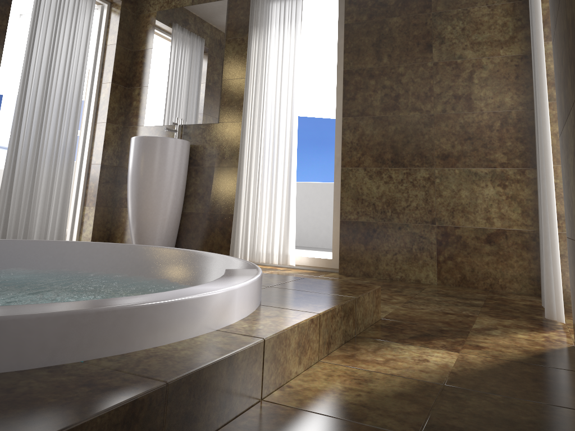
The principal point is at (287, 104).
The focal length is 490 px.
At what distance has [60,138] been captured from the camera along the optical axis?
12.2 ft

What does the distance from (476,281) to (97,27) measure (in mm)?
3682

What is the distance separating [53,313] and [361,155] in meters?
2.66

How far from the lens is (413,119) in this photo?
128 inches

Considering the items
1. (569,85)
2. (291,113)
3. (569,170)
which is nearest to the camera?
(569,85)

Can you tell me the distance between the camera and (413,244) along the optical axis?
121 inches

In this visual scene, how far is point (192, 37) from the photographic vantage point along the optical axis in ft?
13.8

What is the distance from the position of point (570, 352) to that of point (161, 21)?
384 cm

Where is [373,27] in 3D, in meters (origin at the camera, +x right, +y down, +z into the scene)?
(0.62, -0.56, 3.52)

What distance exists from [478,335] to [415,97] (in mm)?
1788

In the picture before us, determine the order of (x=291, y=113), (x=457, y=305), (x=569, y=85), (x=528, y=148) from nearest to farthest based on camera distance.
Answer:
(x=569, y=85)
(x=457, y=305)
(x=528, y=148)
(x=291, y=113)

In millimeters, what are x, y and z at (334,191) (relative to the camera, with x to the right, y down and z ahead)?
(337, 631, 3488)

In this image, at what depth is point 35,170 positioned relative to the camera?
11.4 feet

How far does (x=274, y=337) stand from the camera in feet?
3.68

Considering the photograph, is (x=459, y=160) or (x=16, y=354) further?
(x=459, y=160)

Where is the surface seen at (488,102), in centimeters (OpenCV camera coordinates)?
(127, -1, 307)

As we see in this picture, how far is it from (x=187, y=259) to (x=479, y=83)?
2.10m

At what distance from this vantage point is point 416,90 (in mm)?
3282

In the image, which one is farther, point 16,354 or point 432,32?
point 432,32

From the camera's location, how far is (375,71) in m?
3.44

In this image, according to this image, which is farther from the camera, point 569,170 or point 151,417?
point 569,170

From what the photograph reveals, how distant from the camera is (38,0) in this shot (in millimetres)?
3599

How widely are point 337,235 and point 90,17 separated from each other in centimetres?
265
